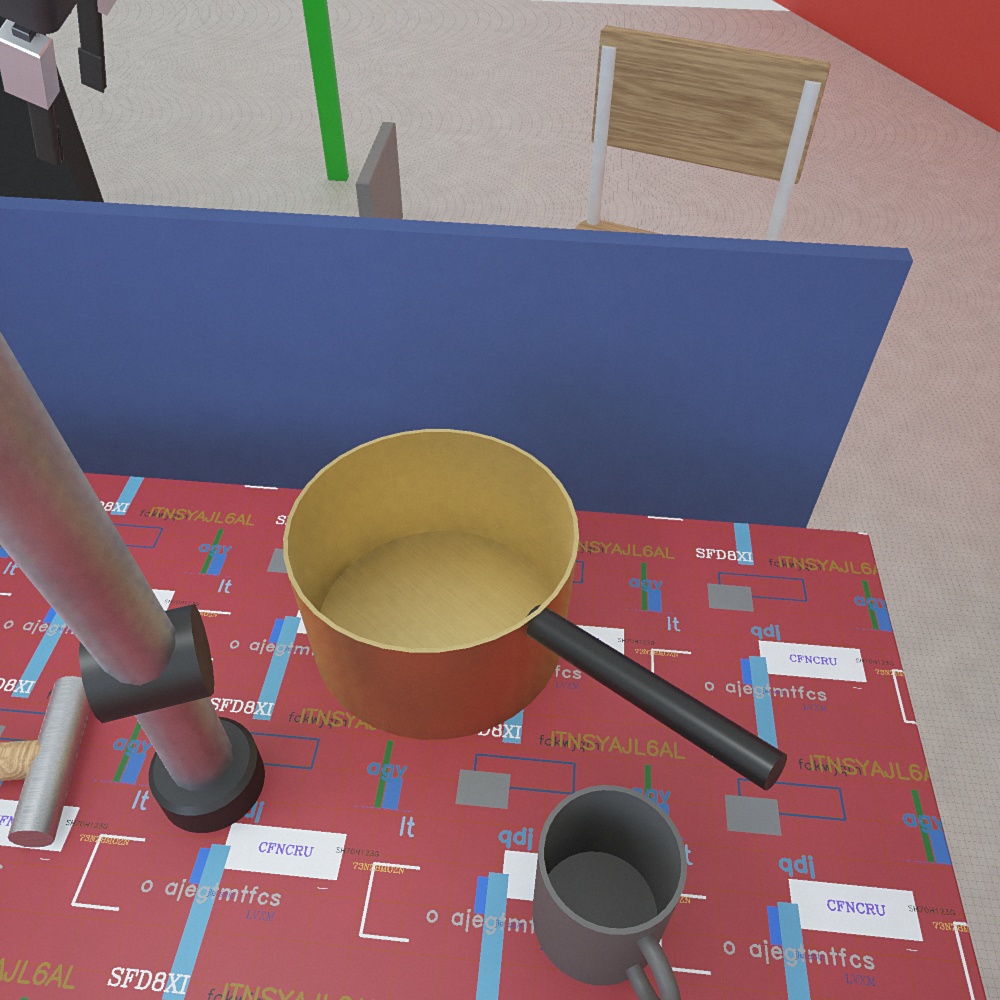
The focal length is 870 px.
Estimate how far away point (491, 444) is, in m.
0.657
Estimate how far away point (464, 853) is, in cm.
55.7
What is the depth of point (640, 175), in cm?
301.6
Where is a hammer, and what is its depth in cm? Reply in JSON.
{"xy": [46, 765], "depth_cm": 56.7}
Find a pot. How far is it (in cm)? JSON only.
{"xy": [461, 578], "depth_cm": 70.3}
